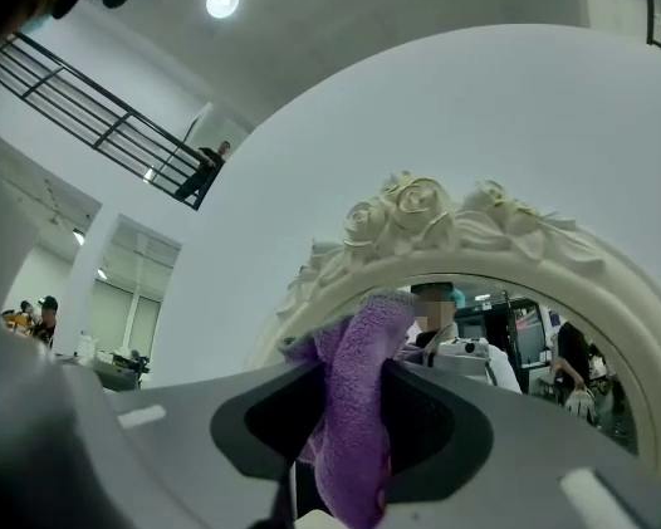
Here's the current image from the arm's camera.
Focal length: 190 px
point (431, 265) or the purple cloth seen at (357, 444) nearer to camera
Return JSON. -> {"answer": "purple cloth seen at (357, 444)"}
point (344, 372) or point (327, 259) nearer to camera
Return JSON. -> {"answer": "point (344, 372)"}
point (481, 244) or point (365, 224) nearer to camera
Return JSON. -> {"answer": "point (481, 244)"}
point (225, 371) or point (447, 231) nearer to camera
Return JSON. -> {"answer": "point (447, 231)"}
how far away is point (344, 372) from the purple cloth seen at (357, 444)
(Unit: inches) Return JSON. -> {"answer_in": 1.6}
